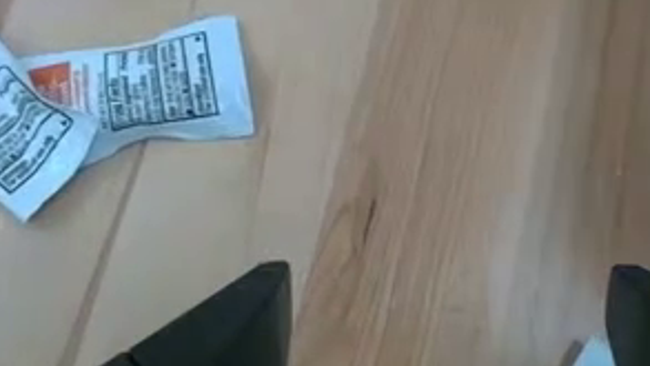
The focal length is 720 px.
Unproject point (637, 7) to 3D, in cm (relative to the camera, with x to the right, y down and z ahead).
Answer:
(7.7, -4.3, 16.9)

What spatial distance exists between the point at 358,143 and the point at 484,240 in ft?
0.12

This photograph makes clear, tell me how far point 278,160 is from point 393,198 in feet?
0.09

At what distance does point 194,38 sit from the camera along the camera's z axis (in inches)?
6.69

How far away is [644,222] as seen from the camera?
0.16m

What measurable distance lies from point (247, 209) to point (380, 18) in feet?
0.18

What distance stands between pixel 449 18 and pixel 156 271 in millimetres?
90

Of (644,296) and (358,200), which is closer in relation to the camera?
(644,296)

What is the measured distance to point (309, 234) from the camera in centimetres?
16.0

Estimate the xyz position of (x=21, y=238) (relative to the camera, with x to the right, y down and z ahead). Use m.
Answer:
(-0.066, 0.012, 0.164)

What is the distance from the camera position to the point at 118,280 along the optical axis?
160 mm

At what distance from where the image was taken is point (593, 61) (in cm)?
16.6

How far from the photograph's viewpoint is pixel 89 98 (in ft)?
0.55

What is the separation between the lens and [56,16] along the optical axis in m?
0.18

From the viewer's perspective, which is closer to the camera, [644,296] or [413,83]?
[644,296]

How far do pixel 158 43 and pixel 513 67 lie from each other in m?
0.08

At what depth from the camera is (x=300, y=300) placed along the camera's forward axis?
157 mm

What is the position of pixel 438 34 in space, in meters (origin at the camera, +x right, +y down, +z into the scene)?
(0.027, -0.036, 0.170)

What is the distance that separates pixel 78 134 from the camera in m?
0.16

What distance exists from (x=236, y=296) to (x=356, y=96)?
0.08m
